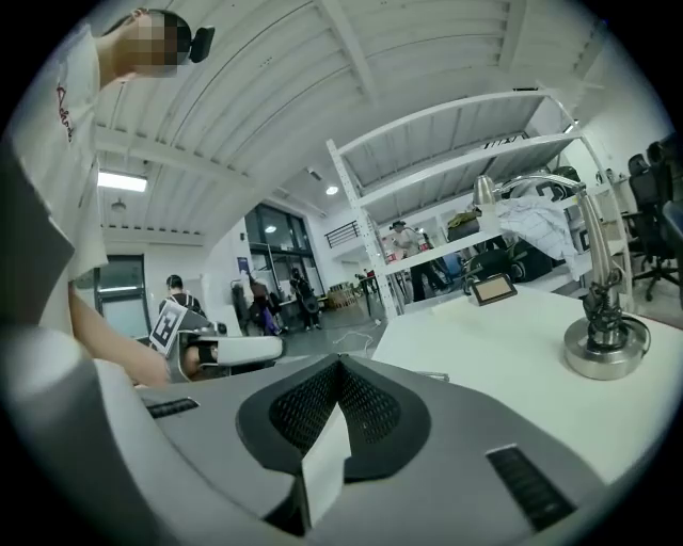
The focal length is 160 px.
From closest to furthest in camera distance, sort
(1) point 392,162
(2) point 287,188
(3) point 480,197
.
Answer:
(3) point 480,197 → (1) point 392,162 → (2) point 287,188

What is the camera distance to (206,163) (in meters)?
1.31

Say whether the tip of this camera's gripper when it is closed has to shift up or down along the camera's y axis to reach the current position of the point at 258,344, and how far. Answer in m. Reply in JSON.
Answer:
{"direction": "down", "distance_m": 0.026}

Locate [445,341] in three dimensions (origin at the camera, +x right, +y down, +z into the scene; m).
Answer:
(0.275, 0.189, 0.364)

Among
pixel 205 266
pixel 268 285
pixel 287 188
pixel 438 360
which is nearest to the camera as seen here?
pixel 438 360

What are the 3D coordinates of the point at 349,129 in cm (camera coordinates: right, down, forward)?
(8.8, -156.3, 144.8)

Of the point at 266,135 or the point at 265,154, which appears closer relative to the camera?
the point at 266,135

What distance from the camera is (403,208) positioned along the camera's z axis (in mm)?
1178

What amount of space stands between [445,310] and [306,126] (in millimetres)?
2129

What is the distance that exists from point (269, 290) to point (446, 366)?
4394 mm

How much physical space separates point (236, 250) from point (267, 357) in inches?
156.62

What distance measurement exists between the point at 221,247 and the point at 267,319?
184.1 cm

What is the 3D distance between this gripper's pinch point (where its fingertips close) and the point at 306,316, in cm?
363.6

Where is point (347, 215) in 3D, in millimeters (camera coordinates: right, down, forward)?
(221, -2071, 5915)

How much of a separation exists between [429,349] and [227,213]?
10.095 feet

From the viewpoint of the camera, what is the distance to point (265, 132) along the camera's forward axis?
4.417 ft

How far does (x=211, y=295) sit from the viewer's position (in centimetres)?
243.2

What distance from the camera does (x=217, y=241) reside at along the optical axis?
2.68m

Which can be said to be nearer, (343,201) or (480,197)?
(480,197)

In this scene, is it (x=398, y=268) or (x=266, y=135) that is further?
(x=266, y=135)

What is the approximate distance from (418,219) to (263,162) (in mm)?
4625

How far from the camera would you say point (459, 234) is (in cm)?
93.4

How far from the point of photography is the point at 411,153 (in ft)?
3.50

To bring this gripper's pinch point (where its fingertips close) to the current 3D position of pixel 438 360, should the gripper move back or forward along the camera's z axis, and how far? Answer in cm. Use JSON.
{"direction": "forward", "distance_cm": 19.4}

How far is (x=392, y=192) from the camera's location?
2.609 feet

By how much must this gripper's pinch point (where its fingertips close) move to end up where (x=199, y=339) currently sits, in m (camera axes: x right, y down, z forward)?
(-0.152, 0.024, 0.030)

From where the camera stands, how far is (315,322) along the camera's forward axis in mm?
3500
